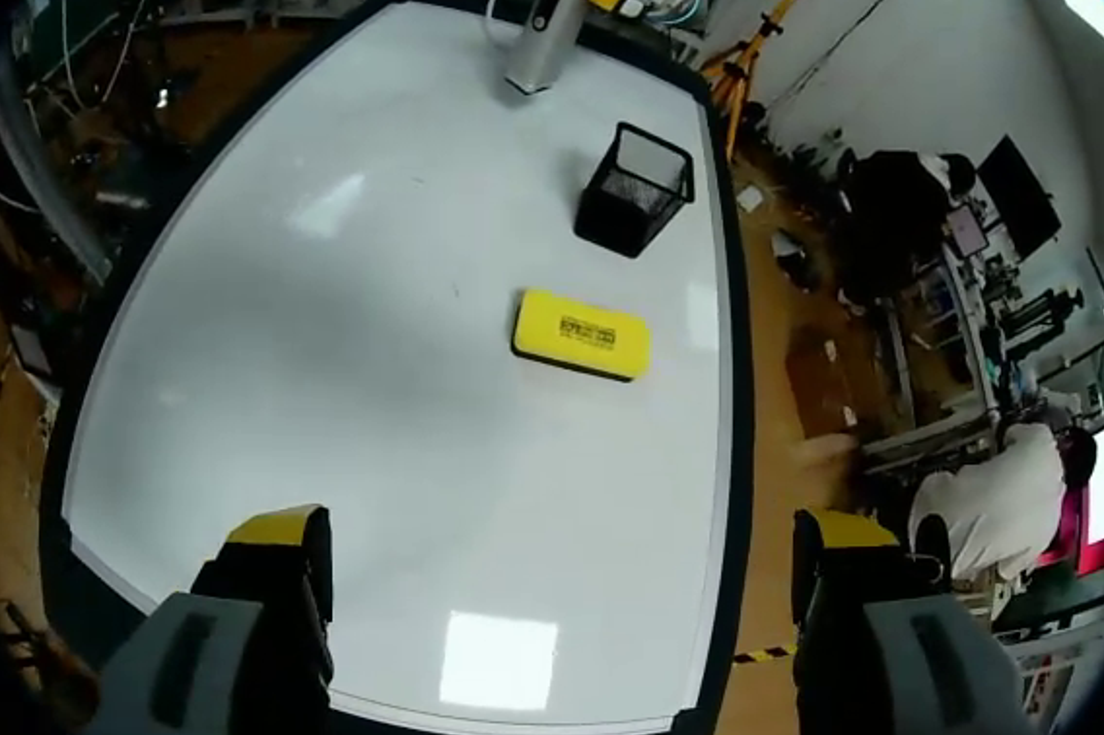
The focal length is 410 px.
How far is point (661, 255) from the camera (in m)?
0.420
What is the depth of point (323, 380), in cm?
26.3
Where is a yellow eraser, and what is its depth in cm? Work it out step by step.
Location: (566, 333)
Endpoints: (517, 319), (649, 355)
Apparent size = √((649 − 517)² + (355 − 319)²) = 137 px
True size ≈ 11.0 cm
Depth = focal length × true size ÷ apparent size = 410 × 11.0 ÷ 137 = 32.9 cm
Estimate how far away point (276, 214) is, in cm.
29.5
